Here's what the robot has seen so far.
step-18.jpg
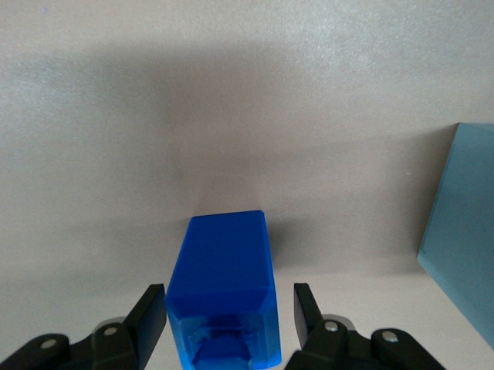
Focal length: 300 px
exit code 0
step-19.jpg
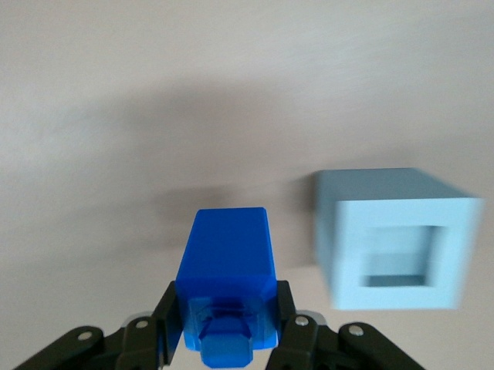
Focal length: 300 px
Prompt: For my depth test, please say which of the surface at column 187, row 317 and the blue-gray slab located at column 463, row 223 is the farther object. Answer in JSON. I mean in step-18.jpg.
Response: {"value": "blue-gray slab located at column 463, row 223"}

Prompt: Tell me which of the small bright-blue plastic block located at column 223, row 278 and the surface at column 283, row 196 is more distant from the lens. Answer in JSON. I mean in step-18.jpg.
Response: {"value": "surface at column 283, row 196"}

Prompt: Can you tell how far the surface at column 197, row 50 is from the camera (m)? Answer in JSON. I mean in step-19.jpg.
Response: {"value_m": 0.243}

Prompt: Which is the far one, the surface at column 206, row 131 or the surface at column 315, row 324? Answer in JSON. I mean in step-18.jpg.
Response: {"value": "surface at column 206, row 131"}

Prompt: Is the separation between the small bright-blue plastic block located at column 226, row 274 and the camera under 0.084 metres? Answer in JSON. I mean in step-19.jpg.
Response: {"value": false}

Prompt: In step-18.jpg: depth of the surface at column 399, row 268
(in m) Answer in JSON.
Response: {"value_m": 0.194}

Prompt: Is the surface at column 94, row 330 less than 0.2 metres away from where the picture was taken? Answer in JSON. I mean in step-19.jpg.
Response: {"value": true}

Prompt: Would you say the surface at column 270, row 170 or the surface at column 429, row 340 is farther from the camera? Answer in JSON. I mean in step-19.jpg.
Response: {"value": "surface at column 429, row 340"}

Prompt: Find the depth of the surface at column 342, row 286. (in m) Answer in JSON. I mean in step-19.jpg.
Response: {"value_m": 0.217}

